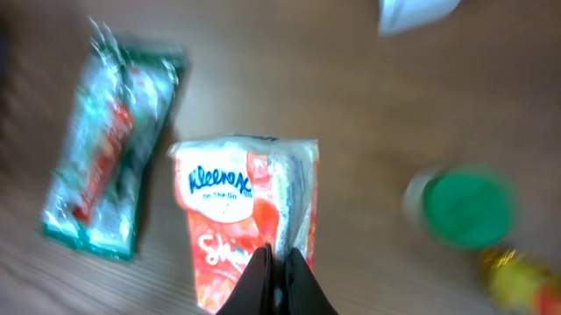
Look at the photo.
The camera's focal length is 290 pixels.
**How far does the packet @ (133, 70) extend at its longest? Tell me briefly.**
That's around 29.2 cm.

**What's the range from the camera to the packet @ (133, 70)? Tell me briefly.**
37.8 cm or so.

